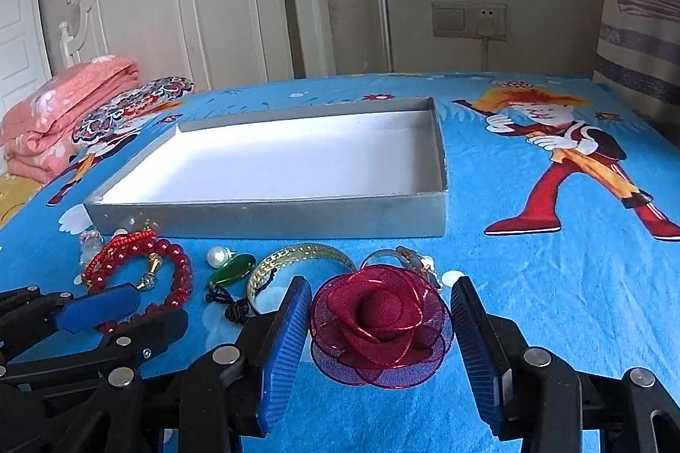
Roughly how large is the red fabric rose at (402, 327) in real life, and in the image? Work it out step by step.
Actual size ≈ 4.4 cm
Endpoints: (310, 322), (452, 330)
Size in the image = sqrt((452 - 310)^2 + (330 - 322)^2) = 142 px
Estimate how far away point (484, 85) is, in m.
0.49
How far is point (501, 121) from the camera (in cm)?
37.0
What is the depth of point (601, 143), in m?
0.32
